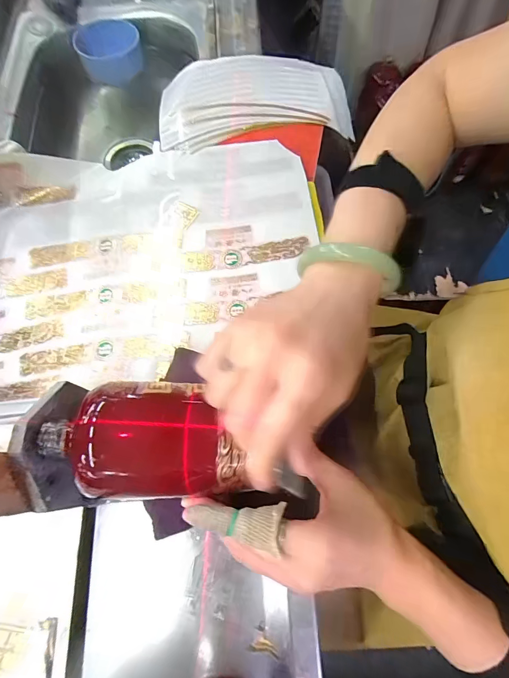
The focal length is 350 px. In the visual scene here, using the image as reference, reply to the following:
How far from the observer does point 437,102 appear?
26.8 cm

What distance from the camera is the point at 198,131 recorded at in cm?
49.2

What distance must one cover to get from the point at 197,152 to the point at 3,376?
0.372 metres

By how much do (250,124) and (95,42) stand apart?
36.6cm

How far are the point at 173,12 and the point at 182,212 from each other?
0.438m

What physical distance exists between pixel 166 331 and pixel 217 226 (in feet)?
0.483

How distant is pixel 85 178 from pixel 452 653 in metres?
0.615

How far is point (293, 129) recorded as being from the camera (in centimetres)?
49.4

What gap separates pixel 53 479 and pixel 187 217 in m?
0.317

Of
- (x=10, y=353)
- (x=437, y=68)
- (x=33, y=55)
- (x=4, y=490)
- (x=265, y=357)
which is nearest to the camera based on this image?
(x=265, y=357)

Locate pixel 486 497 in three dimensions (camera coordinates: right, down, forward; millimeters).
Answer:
(130, 89, 196)

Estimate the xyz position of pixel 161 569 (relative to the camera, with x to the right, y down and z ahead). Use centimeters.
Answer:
(-11.9, 29.7, 45.1)

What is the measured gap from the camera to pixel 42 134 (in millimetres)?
686

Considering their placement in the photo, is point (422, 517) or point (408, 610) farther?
point (422, 517)

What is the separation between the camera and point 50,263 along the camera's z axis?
0.429 meters

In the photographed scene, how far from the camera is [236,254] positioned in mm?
417

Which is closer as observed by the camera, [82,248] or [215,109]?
[82,248]

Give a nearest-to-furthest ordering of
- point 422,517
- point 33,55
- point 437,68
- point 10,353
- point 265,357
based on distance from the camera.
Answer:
1. point 265,357
2. point 437,68
3. point 422,517
4. point 10,353
5. point 33,55

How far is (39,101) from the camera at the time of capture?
2.106 ft

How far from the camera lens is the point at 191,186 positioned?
1.492 ft

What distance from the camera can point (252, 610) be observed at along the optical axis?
1.008 feet

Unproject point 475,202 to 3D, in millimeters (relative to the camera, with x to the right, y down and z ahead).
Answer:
(582, -361, 922)

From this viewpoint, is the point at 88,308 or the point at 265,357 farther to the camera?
the point at 88,308
